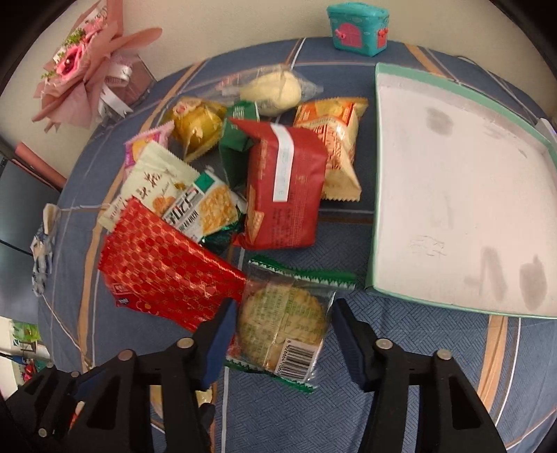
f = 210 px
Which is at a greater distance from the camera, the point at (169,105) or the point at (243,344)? point at (169,105)
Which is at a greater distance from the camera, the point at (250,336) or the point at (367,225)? point at (367,225)
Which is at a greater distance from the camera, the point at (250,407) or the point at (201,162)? point at (201,162)
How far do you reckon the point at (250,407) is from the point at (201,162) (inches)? 8.5
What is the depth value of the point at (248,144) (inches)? 4.1
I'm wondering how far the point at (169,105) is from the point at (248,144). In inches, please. 11.7
